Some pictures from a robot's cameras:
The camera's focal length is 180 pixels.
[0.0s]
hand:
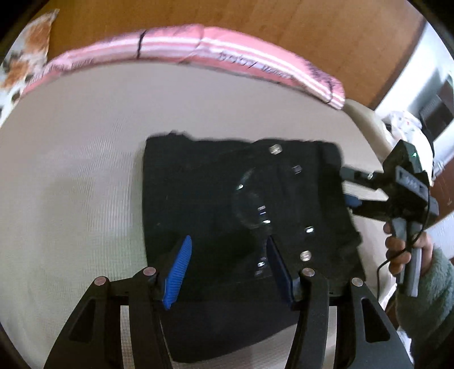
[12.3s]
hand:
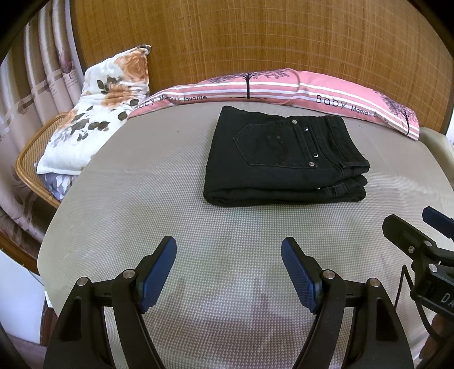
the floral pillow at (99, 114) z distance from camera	49 cm
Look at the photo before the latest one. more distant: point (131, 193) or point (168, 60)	point (168, 60)
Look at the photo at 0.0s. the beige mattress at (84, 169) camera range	15 cm
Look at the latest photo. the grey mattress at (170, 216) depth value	24 cm
